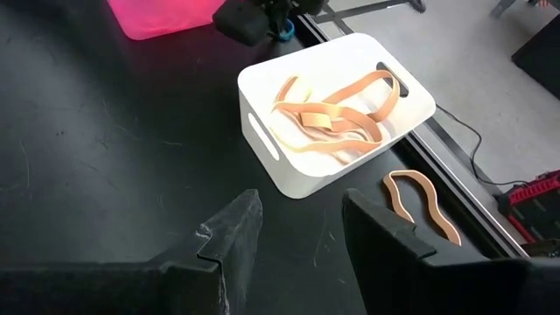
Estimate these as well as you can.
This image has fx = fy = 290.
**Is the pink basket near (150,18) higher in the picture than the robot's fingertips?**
yes

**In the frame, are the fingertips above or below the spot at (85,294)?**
above

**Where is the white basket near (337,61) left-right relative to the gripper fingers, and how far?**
right 6.3 centimeters

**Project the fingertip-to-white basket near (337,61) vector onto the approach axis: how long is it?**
28.1 centimeters

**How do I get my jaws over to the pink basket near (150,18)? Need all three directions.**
left 19.2 centimeters, up 9.7 centimeters, forward 34.7 centimeters

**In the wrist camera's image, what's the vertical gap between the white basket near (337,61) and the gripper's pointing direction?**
up 4.1 centimeters

